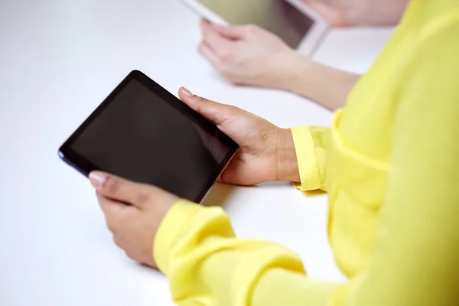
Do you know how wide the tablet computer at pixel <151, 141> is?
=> Best guess: 0.11 meters.
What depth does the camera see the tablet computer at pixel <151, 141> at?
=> Close to 0.83 meters.
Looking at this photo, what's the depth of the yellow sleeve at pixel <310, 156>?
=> The yellow sleeve at pixel <310, 156> sits about 0.88 meters away.
